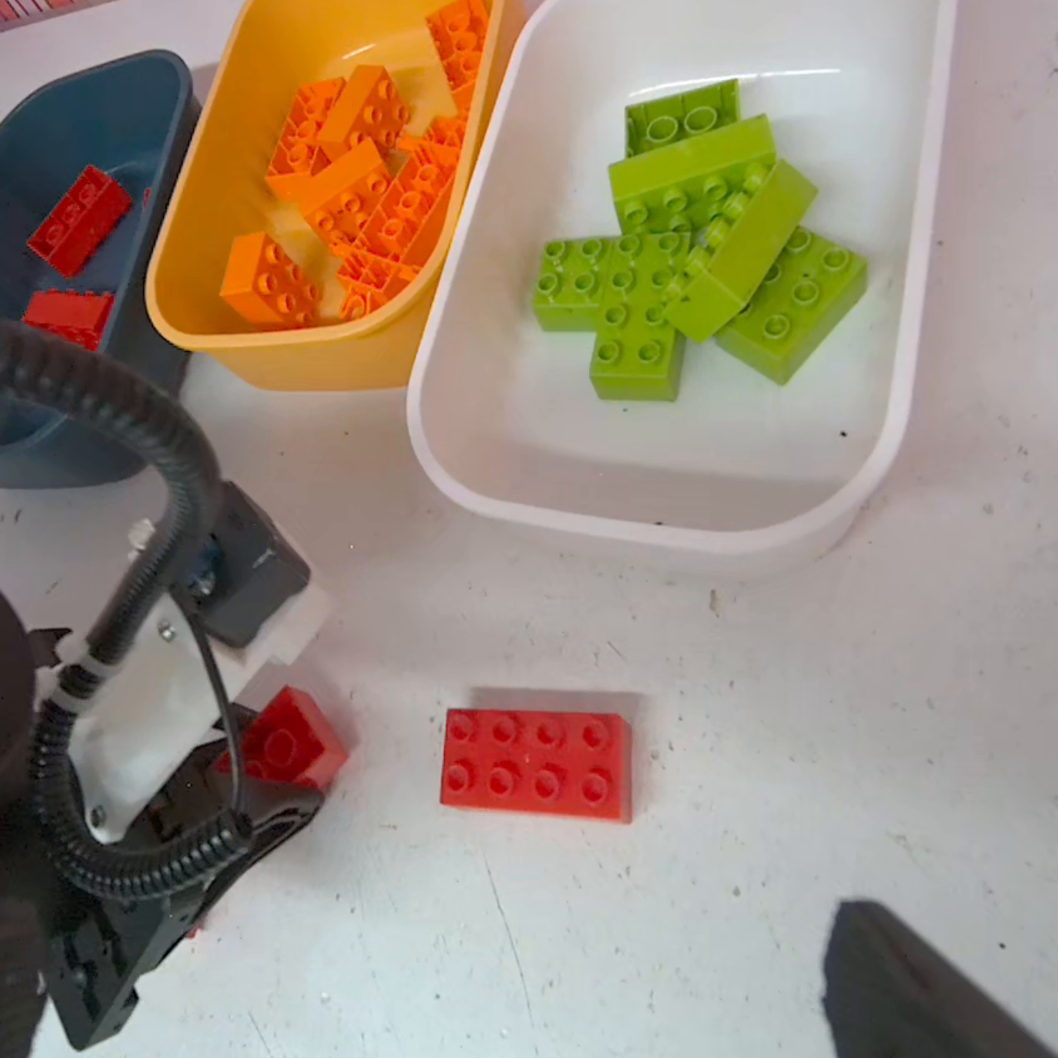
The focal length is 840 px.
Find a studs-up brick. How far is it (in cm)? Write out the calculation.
Position in the image: (523, 761)
Edges: (444, 752), (627, 768)
Size in the image = √((627 − 444)² + (768 − 752)²) = 184 px
Physical size ≈ 6.4 cm
Depth = focal length × physical size ÷ size in the image = 840 × 6.4 ÷ 184 = 29.2 cm
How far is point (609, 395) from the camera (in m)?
0.34
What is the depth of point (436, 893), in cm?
30.4
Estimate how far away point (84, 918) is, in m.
0.23
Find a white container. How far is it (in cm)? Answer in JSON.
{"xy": [723, 484], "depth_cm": 31.7}
